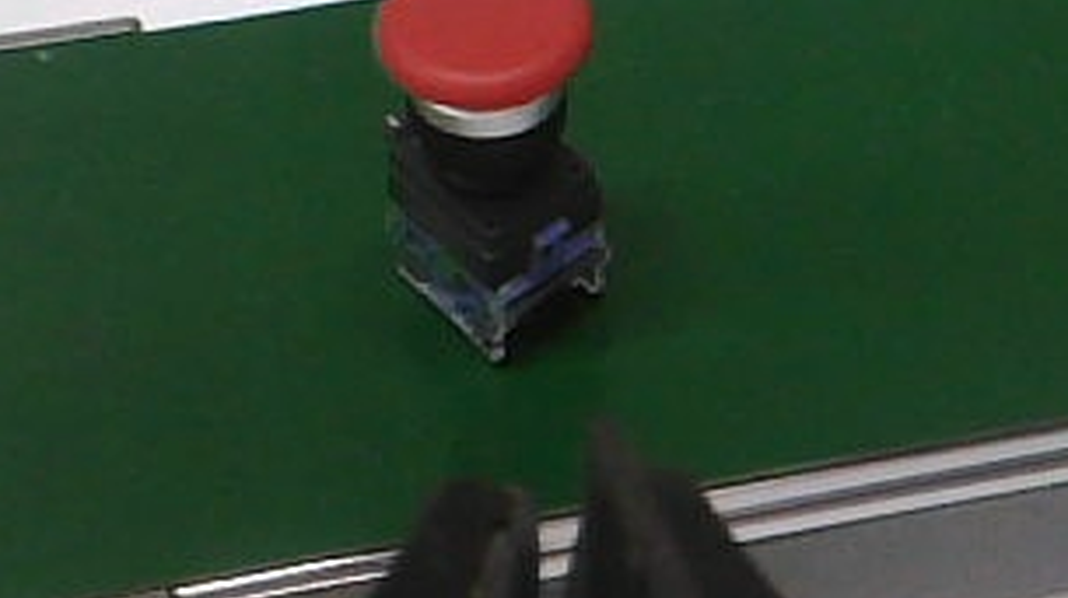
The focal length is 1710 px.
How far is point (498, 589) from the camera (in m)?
0.100
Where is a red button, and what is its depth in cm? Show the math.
Pixel: (484, 29)
Endpoints: (376, 31), (590, 31)
Apparent size = 590 − 376 = 214 px
Real size ≈ 3.7 cm
Distance = focal length × real size ÷ apparent size = 1710 × 3.7 ÷ 214 = 29.6 cm
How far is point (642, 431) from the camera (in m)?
0.329
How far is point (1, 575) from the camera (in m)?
0.311
